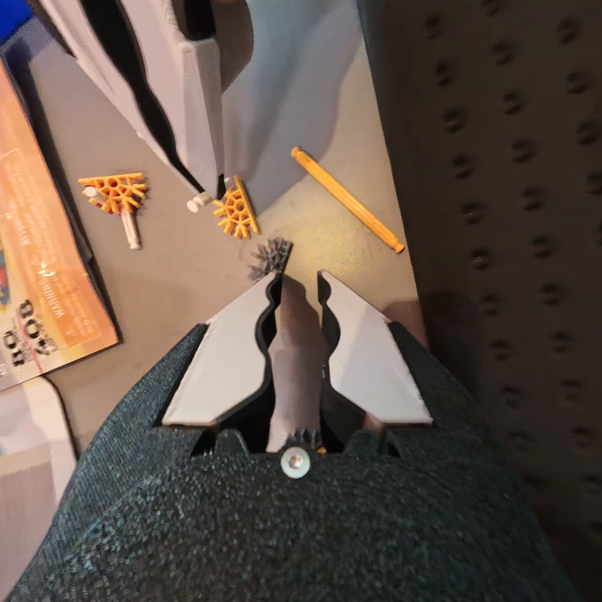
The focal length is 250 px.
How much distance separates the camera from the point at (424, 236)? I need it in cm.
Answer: Looks like 13 centimetres.
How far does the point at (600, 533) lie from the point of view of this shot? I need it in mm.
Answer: Looks like 112 millimetres.
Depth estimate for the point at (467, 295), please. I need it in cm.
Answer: Looks like 12 centimetres.
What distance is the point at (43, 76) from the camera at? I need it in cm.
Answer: Looks like 20 centimetres.
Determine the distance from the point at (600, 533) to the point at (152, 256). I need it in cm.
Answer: I'd say 29 centimetres.
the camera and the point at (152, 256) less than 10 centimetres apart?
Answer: No.
